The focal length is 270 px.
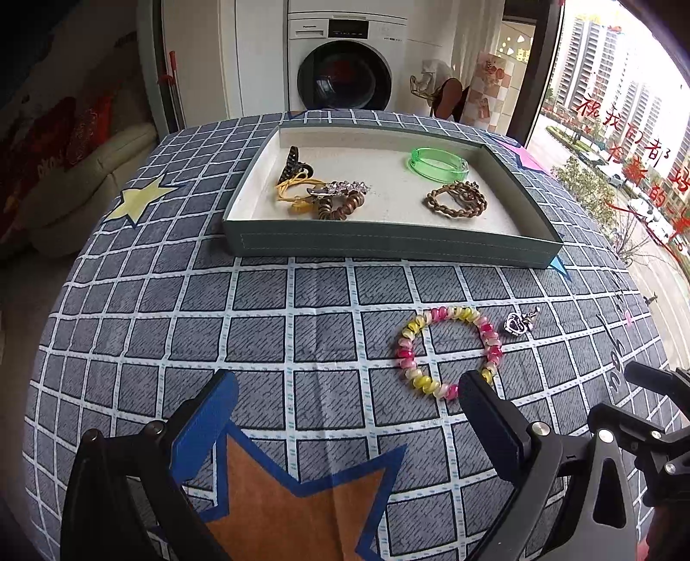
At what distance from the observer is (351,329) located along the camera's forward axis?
0.539 feet

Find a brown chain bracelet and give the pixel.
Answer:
(449, 212)

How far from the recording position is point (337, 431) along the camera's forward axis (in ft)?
0.42

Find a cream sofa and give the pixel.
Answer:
(86, 173)

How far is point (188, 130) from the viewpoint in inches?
15.21

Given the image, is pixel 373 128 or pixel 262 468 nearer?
pixel 262 468

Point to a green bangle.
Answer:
(431, 173)

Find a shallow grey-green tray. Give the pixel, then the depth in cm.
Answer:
(388, 244), 18.8 cm

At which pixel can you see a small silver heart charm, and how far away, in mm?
(520, 322), 168 mm

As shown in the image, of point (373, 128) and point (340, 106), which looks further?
point (340, 106)

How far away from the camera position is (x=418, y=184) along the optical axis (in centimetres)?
26.3

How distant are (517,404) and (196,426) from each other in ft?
0.58

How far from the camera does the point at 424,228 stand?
0.573 ft

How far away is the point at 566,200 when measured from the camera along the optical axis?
0.32 metres

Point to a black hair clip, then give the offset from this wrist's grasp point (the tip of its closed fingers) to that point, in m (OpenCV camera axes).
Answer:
(291, 166), offset (-0.056, -0.163, 0.110)

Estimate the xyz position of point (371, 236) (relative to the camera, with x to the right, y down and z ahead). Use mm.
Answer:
(16, -41, 181)

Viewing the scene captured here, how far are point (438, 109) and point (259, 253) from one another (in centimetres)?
129.6

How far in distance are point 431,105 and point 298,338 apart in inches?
60.88

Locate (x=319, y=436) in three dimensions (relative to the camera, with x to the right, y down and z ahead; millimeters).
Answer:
(-15, 74, 126)

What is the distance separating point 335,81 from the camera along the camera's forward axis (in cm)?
100.0

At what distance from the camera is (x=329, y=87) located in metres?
1.03

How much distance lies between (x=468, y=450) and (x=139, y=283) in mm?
271
